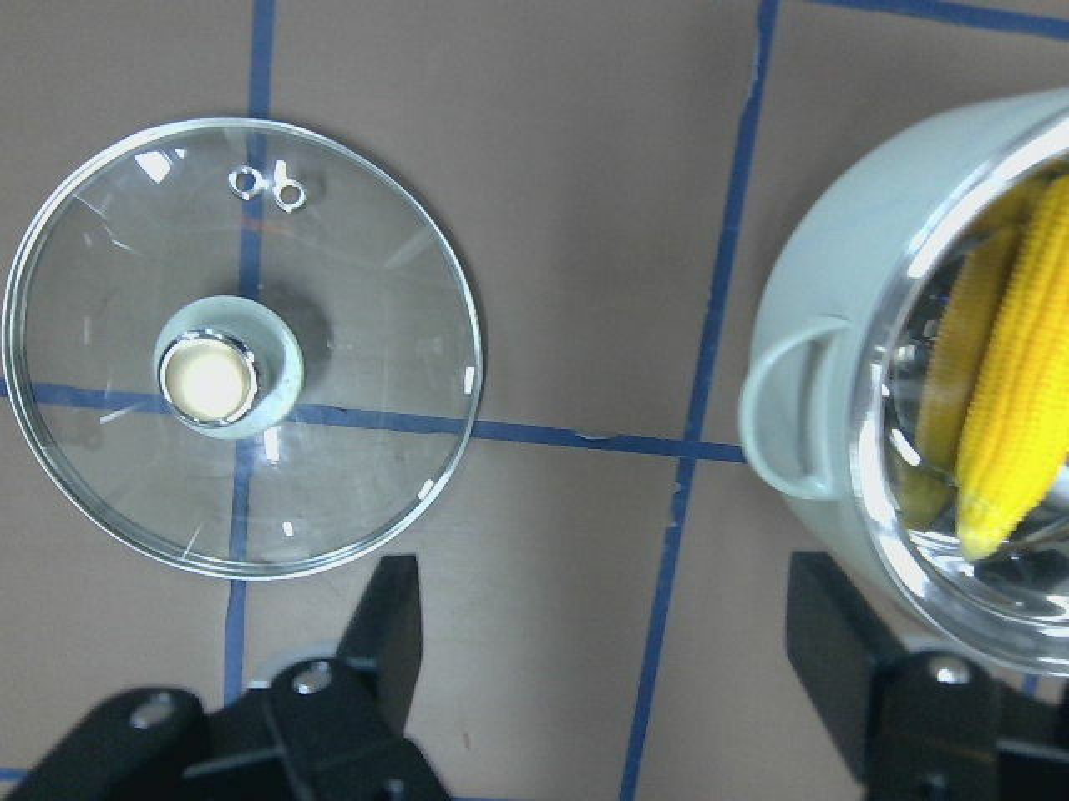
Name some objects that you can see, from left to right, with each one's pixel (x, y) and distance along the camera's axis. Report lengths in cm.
glass pot lid: [246, 349]; 35.1 cm
white pot: [839, 297]; 30.5 cm
yellow corn cob: [956, 359]; 38.2 cm
yellow corn cob: [1014, 443]; 34.5 cm

